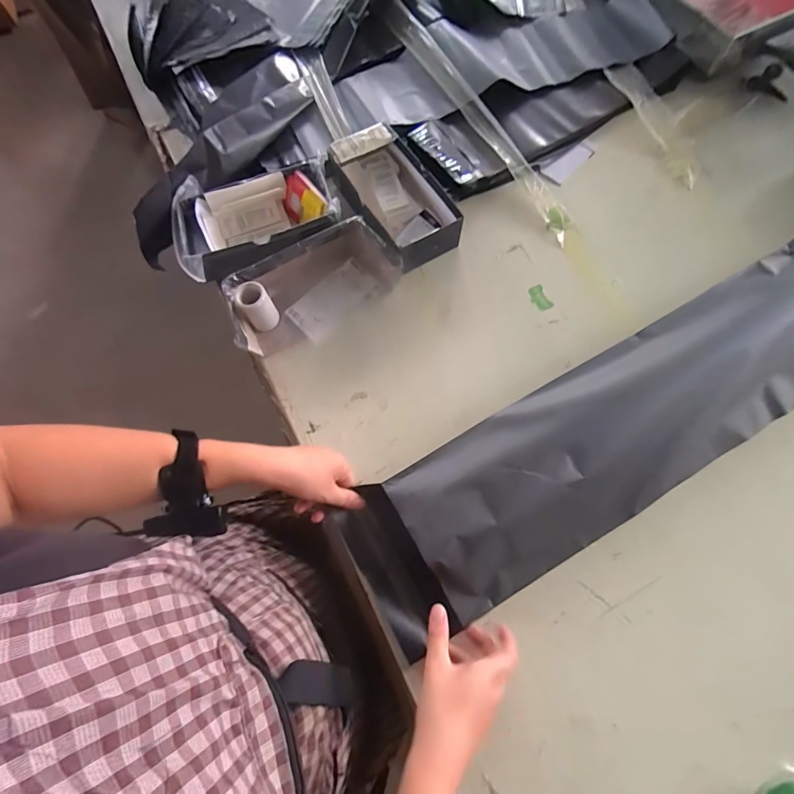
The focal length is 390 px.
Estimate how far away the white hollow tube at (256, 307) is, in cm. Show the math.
Opposite edges: (242, 283), (270, 331)
Actual span ~ 7.7 cm
Span in pixels = sqrt((270 - 242)**2 + (331 - 283)**2) = 56 px
Distance from the camera = focal length * actual span / span in pixels = 390 * 7.7 / 56 = 53.6 cm
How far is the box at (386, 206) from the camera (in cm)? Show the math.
Opposite edges: (346, 136), (443, 254)
Actual span ~ 23.1 cm
Span in pixels = sqrt((443 - 346)**2 + (254 - 136)**2) = 153 px
Distance from the camera = focal length * actual span / span in pixels = 390 * 23.1 / 153 = 58.9 cm
